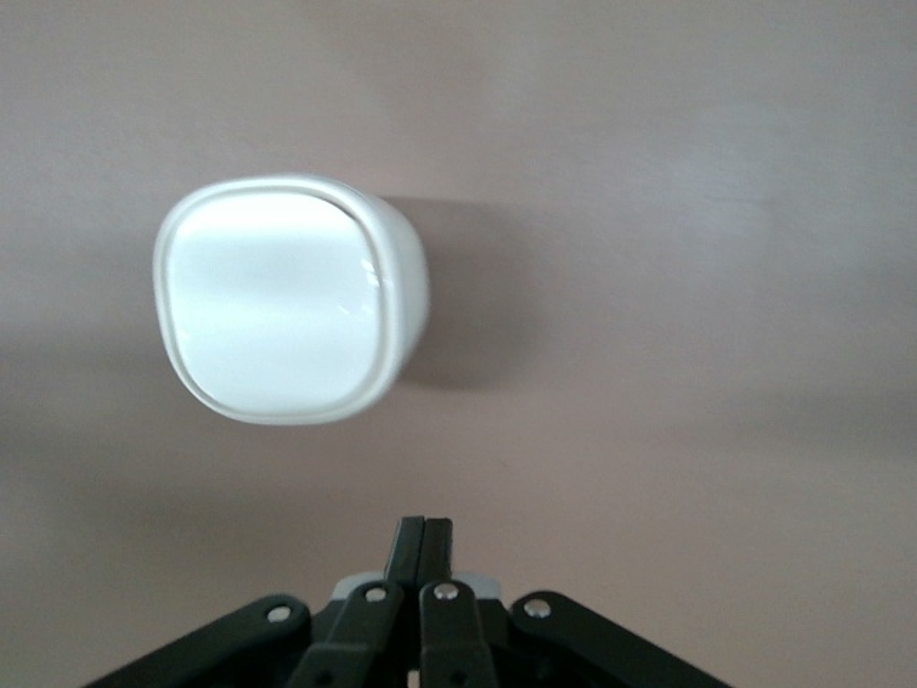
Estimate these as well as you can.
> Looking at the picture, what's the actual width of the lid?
Close to 12.2 cm.
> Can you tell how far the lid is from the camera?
The camera is 28.8 cm from the lid.
